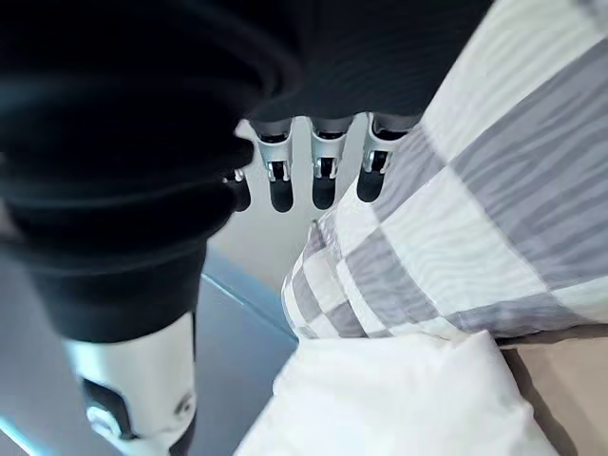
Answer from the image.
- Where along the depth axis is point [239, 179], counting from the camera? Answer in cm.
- 18.1cm.
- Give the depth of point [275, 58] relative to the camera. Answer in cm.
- 6.3cm.
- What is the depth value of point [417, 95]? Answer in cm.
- 8.6cm.
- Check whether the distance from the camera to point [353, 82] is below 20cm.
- Yes.
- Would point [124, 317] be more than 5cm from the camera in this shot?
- Yes.
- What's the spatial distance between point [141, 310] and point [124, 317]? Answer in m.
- 0.005m.
